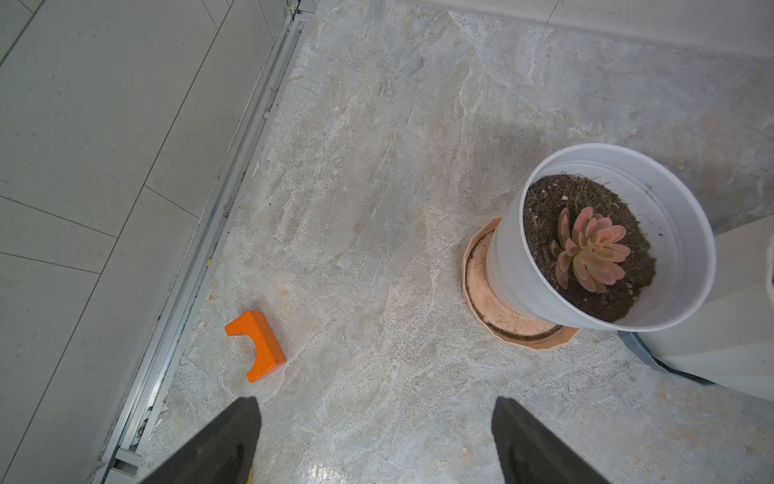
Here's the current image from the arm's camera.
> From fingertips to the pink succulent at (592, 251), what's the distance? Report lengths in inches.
Right now, the pink succulent at (592, 251) is 8.1in from the gripper tips.
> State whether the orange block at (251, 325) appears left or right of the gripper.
Horizontally, the orange block at (251, 325) is offset from the gripper to the left.
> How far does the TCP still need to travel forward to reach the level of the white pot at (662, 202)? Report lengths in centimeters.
Counting only the direction the gripper points, the white pot at (662, 202) is ahead of the jaw tips by 13.9cm.
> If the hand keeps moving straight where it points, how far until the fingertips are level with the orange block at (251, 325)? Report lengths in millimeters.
Along the tool axis, the orange block at (251, 325) sits beyond the tool tip by 146mm.
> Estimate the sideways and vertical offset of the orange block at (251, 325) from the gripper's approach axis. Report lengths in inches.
The alignment correction needed for the orange block at (251, 325) in the gripper's frame is 4.8in to the left and 3.6in down.
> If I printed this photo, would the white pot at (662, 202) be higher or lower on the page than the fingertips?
In the photo, the white pot at (662, 202) appears higher than the fingertips.
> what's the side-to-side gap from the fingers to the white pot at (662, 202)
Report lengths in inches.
Relative to the jaws, the side-to-side position of the white pot at (662, 202) is 8.7in to the right.
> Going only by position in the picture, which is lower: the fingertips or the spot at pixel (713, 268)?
In the picture, the fingertips appear lower than the spot at pixel (713, 268).
